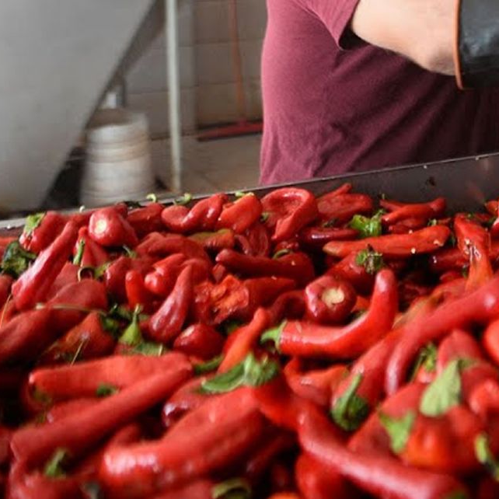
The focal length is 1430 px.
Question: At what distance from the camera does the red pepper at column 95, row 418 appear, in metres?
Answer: about 1.030 metres

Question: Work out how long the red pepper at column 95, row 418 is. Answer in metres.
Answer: about 0.140 metres

